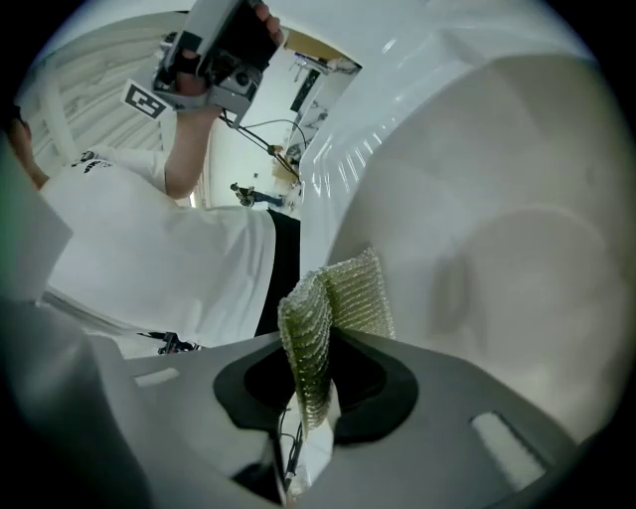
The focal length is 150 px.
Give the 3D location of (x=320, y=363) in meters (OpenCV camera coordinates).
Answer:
(0.001, 0.067, 0.080)

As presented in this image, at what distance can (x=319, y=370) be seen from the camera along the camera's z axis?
3.13 inches

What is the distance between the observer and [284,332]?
0.073 meters

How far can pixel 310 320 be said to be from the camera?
80mm

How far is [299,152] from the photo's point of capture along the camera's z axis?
610mm

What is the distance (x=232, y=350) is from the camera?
0.063m

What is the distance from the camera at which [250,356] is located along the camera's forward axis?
0.200 feet

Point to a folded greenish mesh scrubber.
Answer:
[338, 298]

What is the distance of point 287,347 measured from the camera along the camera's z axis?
73mm

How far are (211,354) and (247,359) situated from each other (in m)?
0.020

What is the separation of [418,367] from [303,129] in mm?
738

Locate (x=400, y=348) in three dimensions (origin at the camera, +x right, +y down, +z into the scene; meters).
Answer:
(0.044, 0.050, 0.066)

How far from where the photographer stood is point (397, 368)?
53 mm
